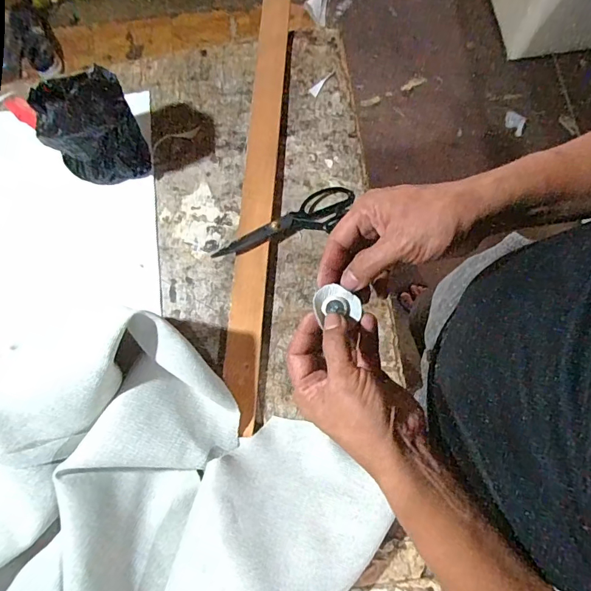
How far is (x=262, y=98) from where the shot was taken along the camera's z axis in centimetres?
69.4

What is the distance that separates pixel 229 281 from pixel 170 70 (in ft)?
1.271

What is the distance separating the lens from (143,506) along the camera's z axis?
559 mm

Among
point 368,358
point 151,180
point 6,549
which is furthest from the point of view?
point 151,180

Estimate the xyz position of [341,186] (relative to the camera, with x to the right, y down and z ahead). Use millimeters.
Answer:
(69, -163, 656)

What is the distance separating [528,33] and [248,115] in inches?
49.13

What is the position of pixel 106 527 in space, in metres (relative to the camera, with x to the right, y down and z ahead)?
(-0.229, 0.280, 0.526)

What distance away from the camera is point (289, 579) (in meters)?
0.487

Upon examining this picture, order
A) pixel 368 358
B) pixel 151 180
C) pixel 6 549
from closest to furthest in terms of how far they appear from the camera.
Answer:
pixel 368 358 → pixel 6 549 → pixel 151 180

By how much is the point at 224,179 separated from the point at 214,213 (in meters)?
0.058

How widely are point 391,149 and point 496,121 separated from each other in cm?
36.7

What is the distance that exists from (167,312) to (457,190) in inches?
17.69

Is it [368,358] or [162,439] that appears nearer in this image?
[368,358]

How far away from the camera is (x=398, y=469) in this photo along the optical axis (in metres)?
0.305

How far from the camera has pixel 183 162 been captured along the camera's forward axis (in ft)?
2.276

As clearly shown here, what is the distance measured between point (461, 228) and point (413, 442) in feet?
0.532

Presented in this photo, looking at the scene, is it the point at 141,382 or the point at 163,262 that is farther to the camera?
the point at 163,262

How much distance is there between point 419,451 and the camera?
1.048ft

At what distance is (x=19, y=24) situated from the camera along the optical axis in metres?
1.472

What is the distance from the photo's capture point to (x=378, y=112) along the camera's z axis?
1.453 meters

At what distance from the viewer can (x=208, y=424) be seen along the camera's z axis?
553mm

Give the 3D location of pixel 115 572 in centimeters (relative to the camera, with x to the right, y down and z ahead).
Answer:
(-21.4, 32.8, 51.7)
